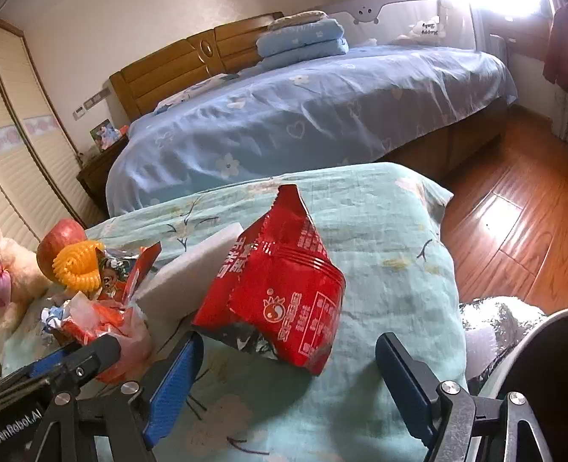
distance camera the red wrapper at pixel x=282, y=286
In centimetres, please. A rough figure will do.
Answer: Approx. 10 cm.
How much farther away does the surface at x=421, y=121 sit than the surface at x=397, y=393? In centimetres, please. A rough figure will do.
Answer: Approx. 53 cm.
Give me the depth of the surface at x=272, y=130. In centimetres, please. A rough figure will do.
Answer: Approx. 45 cm.
Camera distance of the surface at x=103, y=124? In centimetres, please. A rough figure will do.
Answer: Approx. 163 cm.
Looking at this photo, what's the depth of the surface at x=397, y=71? In centimetres, please. A rough figure will do.
Answer: Approx. 55 cm.
Measure how far the red wrapper at pixel x=282, y=286 and the surface at x=397, y=71 are from each other. In centimetres, please. A rough figure will do.
Answer: Approx. 70 cm.
